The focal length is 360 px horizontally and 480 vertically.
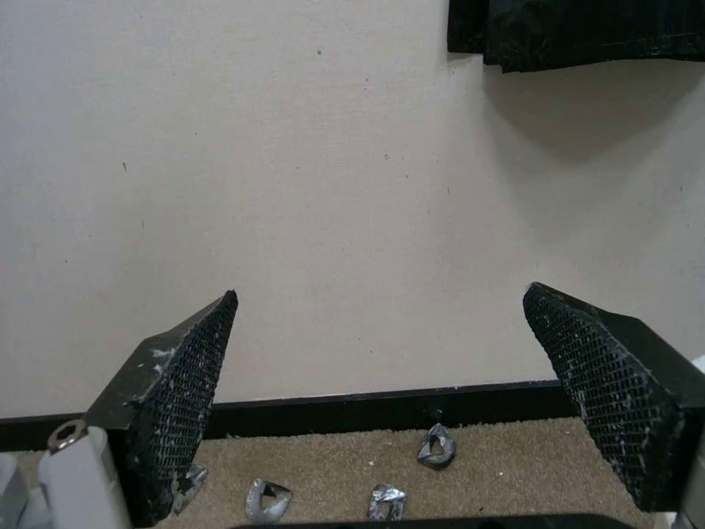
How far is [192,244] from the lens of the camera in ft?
1.61

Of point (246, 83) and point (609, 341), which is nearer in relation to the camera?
point (609, 341)

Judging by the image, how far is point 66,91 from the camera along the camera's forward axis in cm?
42.9

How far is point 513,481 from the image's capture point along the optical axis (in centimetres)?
50.1

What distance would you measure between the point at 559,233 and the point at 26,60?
67.3 cm

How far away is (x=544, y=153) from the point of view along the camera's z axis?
16.81 inches

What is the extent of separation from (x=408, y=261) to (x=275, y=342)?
219mm

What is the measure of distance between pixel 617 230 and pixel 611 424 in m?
0.46

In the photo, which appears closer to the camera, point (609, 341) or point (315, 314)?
point (609, 341)

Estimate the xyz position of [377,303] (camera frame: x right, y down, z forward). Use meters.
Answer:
(0.037, 0.037, 0.506)

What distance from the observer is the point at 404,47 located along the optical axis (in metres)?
0.40

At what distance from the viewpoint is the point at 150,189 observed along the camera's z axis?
1.527 feet

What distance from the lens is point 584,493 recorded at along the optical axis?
0.48 metres

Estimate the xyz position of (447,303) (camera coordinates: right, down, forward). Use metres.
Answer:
(0.135, 0.037, 0.500)

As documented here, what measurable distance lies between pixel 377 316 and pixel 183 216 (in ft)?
0.93

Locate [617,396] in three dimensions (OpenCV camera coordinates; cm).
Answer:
(6.9, 2.5, 9.1)

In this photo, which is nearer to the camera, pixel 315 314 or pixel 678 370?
pixel 678 370

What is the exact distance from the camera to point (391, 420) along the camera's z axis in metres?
0.57

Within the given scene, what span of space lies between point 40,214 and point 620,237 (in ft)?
2.55

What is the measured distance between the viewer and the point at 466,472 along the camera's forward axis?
518mm

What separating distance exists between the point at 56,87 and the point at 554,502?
75.2cm
